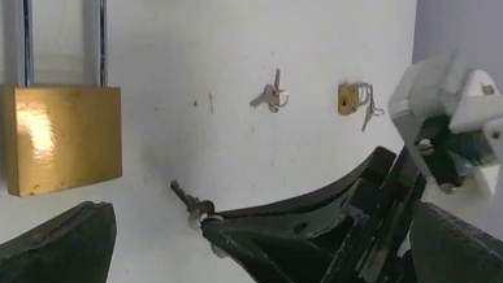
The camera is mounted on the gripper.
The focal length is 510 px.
Swinging the camera to the right, is the padlock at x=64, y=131 lost from view later or earlier than the middle of the current shot? Answer: earlier
With the camera's leftward direction counted as positive, is the sideways correction the gripper needs to line up with the padlock positive or negative? Answer: positive
